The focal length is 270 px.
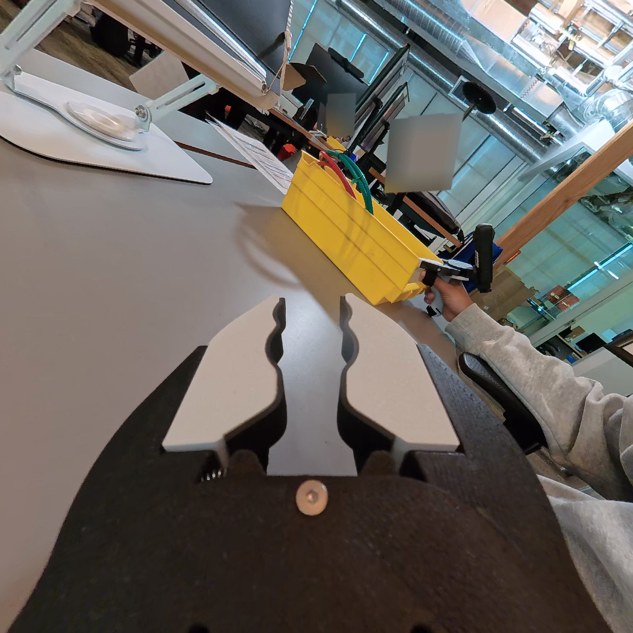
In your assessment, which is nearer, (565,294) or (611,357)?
(611,357)

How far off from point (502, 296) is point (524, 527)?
193.85 inches

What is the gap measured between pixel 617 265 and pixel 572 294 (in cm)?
73.4

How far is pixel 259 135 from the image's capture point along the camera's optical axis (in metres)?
4.464

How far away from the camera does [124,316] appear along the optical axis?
0.552 ft

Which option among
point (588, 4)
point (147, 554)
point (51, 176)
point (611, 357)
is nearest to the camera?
point (147, 554)

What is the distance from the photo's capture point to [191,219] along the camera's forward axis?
0.294 metres

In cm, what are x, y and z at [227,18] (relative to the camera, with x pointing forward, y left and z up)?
(26.0, 8.7, 29.1)

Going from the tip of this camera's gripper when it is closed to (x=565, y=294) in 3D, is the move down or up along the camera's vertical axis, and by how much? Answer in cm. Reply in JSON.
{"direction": "up", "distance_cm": 39.7}

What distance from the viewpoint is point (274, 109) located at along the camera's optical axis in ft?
7.378

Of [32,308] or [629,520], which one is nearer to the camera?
[32,308]

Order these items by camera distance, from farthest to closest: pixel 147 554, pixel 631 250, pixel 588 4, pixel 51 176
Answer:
pixel 631 250
pixel 588 4
pixel 51 176
pixel 147 554

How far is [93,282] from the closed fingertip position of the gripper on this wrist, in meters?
0.147

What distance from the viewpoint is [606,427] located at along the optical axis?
357 mm

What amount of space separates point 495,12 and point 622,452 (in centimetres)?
525.2

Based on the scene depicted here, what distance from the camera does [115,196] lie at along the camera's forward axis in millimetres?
245

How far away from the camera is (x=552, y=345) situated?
404.8 cm

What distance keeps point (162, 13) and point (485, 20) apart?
17.036ft

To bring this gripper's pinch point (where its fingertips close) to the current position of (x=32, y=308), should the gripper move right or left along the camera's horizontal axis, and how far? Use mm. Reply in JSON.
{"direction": "left", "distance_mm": 150}

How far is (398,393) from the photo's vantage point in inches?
2.97

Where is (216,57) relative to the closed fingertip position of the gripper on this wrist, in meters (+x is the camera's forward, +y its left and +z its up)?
(0.106, 0.093, 0.235)

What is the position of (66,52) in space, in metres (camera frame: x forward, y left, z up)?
(2.391, 2.248, 2.376)

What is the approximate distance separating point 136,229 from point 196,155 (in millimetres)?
285

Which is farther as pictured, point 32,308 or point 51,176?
point 51,176

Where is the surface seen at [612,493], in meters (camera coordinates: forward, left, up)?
(0.342, -0.381, -0.228)

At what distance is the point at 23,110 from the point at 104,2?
141 millimetres

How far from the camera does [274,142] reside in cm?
313.4
